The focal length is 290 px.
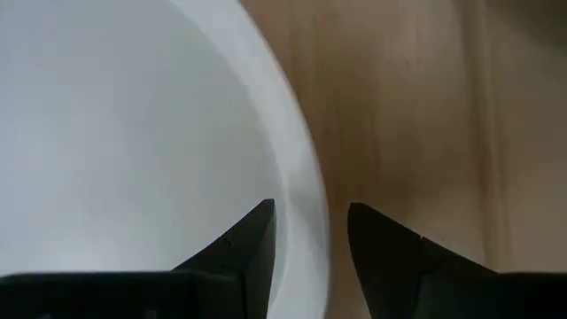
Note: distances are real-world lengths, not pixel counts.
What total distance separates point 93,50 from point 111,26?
0.017 m

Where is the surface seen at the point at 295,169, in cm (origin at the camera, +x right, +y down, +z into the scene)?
(0.4, 0.3, 12.2)

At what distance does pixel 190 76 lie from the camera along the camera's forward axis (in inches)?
5.11

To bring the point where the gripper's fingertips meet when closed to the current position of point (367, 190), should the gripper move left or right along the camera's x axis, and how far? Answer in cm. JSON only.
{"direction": "right", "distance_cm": 2.7}

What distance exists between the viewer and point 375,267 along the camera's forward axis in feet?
0.264

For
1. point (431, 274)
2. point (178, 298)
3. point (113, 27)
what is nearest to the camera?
point (178, 298)

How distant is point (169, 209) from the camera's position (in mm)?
154

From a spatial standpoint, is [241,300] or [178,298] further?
[241,300]

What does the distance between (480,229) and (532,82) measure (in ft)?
0.212

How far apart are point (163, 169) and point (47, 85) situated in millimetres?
80

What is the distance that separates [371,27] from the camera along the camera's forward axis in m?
0.119

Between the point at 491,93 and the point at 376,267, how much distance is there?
3.49 inches

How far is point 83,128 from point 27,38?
52 millimetres

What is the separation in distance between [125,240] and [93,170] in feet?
0.144

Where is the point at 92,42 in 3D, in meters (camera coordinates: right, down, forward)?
(-0.095, -0.059, 0.139)

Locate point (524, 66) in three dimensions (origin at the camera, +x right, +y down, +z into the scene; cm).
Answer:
(9.3, -3.7, 11.0)

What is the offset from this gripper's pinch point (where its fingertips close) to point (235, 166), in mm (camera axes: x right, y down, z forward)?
(-34, -17, 25)

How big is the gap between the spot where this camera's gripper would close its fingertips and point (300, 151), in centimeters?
2.7

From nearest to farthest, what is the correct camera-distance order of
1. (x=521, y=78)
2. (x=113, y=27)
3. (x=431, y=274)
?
(x=431, y=274) → (x=521, y=78) → (x=113, y=27)

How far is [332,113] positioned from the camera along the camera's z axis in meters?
0.130

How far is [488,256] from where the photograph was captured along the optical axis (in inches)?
5.13

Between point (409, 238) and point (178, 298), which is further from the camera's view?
point (409, 238)

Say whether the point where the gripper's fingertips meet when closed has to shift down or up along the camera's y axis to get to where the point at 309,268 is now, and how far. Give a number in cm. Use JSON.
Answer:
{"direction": "down", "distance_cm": 2.8}

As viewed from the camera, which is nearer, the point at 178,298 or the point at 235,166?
the point at 178,298

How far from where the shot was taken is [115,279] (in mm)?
35

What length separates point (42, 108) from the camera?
6.23 inches

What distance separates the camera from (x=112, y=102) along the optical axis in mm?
146
